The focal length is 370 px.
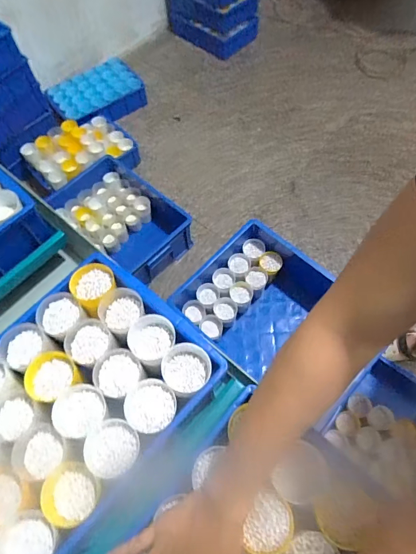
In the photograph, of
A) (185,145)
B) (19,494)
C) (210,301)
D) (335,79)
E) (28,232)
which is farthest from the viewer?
(335,79)

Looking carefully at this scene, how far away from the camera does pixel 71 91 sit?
1663mm

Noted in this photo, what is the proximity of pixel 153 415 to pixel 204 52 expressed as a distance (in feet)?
6.313

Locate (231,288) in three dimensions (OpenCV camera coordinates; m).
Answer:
(0.064, 0.032, 1.019)

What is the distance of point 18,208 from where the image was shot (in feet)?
2.184

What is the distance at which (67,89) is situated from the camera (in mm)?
1679

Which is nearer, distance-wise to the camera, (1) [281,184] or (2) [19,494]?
(2) [19,494]

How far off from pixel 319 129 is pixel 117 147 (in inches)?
35.08

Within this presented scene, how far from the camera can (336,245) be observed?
138.9cm

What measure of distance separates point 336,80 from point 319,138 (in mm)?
424

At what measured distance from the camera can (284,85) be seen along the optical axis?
174.1cm

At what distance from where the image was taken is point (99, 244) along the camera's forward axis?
132.6cm

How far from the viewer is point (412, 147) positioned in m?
1.610

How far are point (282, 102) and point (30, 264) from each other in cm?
144.0

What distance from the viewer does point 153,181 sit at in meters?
1.528

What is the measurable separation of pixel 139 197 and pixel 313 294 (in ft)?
2.407

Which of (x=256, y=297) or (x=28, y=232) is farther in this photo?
(x=256, y=297)

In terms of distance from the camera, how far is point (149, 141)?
5.315 feet

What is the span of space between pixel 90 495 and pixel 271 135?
1535 mm

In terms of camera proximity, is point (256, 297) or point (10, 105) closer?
point (256, 297)

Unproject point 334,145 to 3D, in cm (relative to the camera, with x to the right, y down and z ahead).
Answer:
(55.7, -58.0, 163.0)

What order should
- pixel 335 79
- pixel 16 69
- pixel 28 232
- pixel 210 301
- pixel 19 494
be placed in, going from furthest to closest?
pixel 335 79
pixel 16 69
pixel 210 301
pixel 28 232
pixel 19 494

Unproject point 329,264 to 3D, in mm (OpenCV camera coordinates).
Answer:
(443, -47, 1351)
